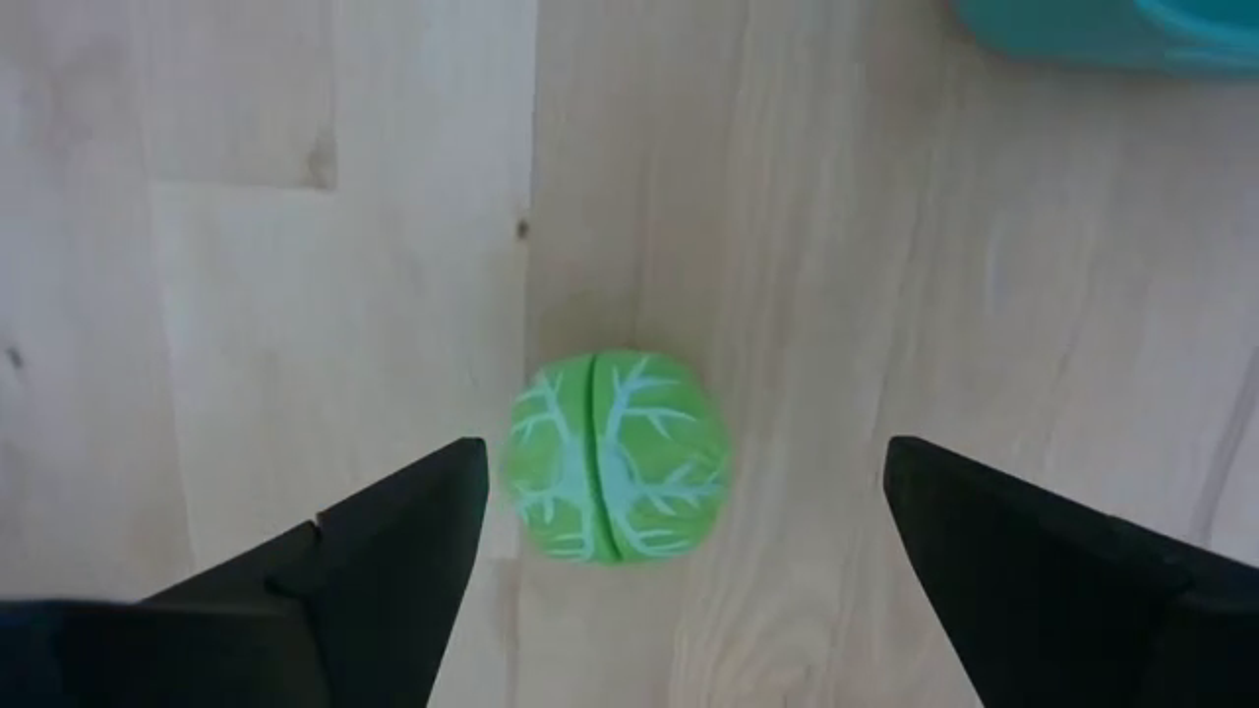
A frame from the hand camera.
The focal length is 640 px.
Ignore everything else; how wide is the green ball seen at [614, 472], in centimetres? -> About 4.9 cm
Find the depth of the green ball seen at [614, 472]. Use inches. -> About 5.0 in
